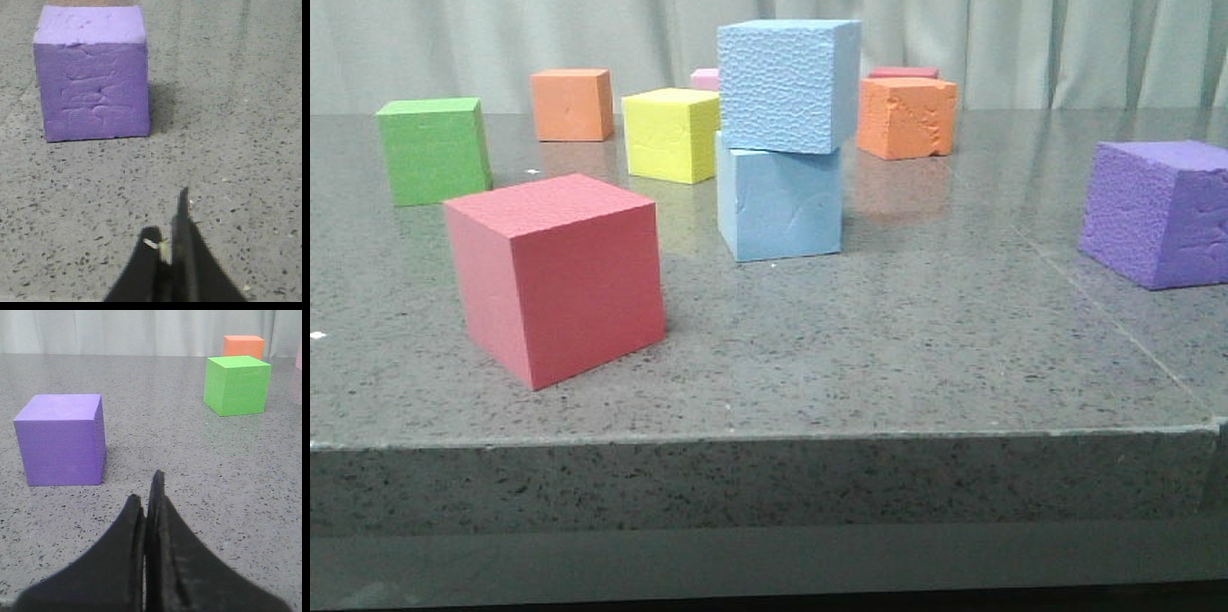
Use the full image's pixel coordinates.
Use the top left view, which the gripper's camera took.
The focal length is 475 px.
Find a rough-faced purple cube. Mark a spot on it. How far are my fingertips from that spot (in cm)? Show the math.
Where the fingertips would meet: pixel (173, 261), depth ≈ 11.7 cm
Rough-faced purple cube: pixel (92, 71), depth ≈ 25.0 cm
Forward = object depth - fingertip depth = 25.0 - 11.7 = 13.3 cm
Right of the fingertips ≈ -3.9 cm
Down from the fingertips ≈ -6.3 cm
Total distance = √(forward² + right² + down²) = √(13.3² + (-3.9)² + (-6.3)²) = 15.2 cm
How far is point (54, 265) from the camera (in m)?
0.194
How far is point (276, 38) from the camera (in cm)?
40.5
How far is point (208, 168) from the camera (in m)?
0.249
